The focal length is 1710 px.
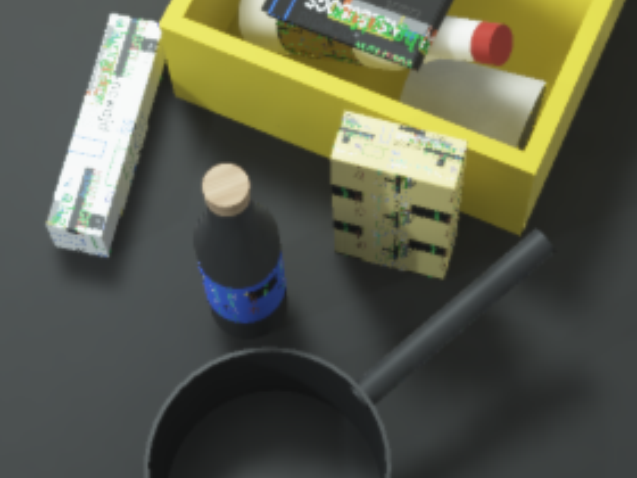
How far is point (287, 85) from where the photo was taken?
4.152 feet

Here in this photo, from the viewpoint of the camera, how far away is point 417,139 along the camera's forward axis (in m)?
1.161

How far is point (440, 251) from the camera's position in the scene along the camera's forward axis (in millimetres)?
1261

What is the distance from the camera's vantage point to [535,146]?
1226mm

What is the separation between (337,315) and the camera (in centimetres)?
131.0

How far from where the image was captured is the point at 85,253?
1334mm

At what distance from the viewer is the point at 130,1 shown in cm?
141.4

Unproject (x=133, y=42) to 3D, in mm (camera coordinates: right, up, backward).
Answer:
(-147, 156, -1348)

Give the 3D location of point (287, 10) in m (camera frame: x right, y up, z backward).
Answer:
(-0.023, 0.173, -1.291)

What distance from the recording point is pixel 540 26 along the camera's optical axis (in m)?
1.392

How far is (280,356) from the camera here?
3.969 ft
